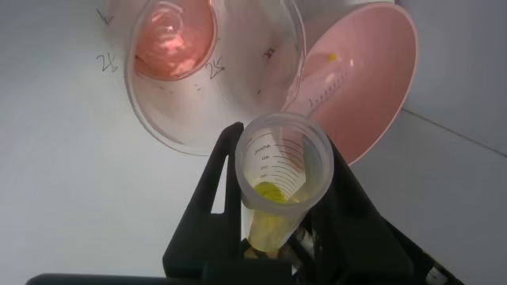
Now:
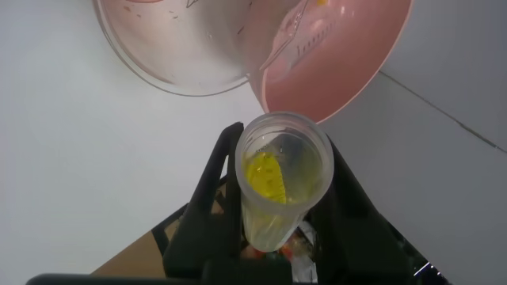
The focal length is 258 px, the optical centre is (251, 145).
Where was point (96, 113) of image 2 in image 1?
[135, 176]
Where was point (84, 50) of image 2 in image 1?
[126, 124]
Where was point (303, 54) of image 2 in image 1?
[320, 105]
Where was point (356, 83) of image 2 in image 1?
[377, 127]
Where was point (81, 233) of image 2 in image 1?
out of view
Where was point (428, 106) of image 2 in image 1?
[464, 141]
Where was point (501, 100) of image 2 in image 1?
out of view
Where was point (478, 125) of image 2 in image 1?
out of view
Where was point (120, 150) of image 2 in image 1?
[156, 207]
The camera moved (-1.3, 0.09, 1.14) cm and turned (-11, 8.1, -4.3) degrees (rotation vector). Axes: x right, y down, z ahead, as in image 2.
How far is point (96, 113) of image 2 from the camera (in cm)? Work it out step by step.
Match in image 1: (135, 176)
Lens distortion: small
Without the rotation = (135, 176) rotated by (11, -8.1, 4.3) degrees = (88, 116)
Shift in x = 88 − 96 = -8 px, too small to triangulate
Depth by eye ≈ 20.3 cm
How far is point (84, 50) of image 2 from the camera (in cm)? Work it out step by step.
Match in image 1: (126, 124)
Lens distortion: small
Without the rotation = (126, 124) rotated by (11, -8.1, 4.3) degrees = (75, 56)
Shift in x = 75 − 84 = -9 px, too small to triangulate
Depth by eye ≈ 16.8 cm
